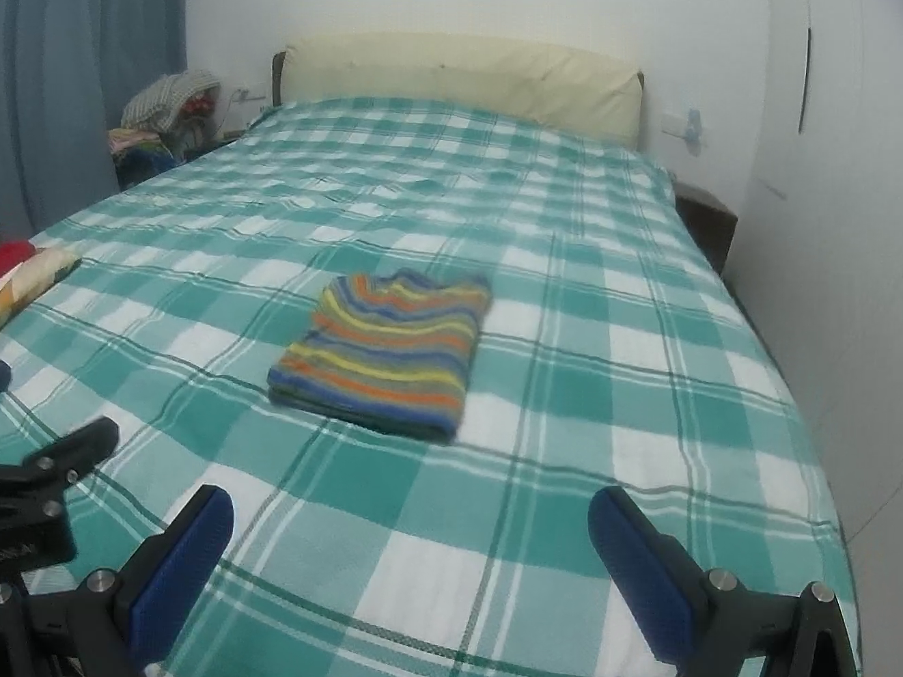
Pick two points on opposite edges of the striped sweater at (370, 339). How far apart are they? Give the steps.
Actual size ~ 18.6 cm
Opposite edges: (311, 325), (470, 364)
Size in the image = sqrt((470 - 311)**2 + (364 - 325)**2) = 164 px
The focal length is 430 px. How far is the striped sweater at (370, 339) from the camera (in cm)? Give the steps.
Depth = focal length * actual size / size in the image = 430 * 18.6 / 164 = 48.8 cm
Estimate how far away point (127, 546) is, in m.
0.26
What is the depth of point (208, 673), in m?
0.20
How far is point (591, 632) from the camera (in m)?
0.23
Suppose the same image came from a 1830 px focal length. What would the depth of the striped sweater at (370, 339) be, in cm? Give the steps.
Depth = focal length * actual size / size in the image = 1830 * 18.6 / 164 = 207.5 cm
